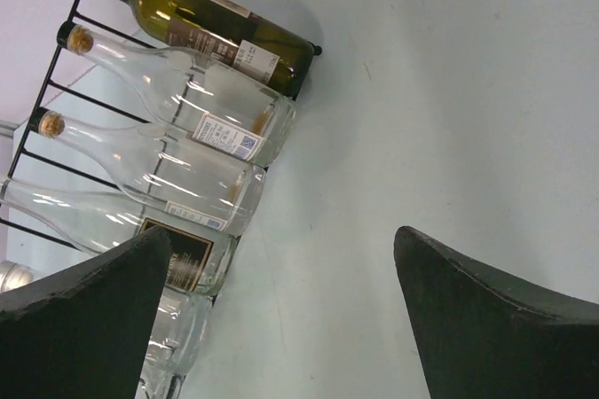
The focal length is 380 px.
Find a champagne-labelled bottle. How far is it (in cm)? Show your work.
Location: (235, 115)
Edge pixels: (58, 33), (285, 135)
Size in pixels = √((285 - 58)² + (135 - 33)²) = 249 px
Physical size ≈ 25.4 cm
Distance = focal length × physical size / size in pixels = 380 × 25.4 / 249 = 38.8 cm
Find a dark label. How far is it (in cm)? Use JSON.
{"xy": [191, 247], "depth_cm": 42.5}
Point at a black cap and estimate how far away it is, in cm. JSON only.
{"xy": [63, 35], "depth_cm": 38.3}
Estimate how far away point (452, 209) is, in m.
0.370
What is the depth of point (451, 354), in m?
0.098
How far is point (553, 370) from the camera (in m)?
0.060
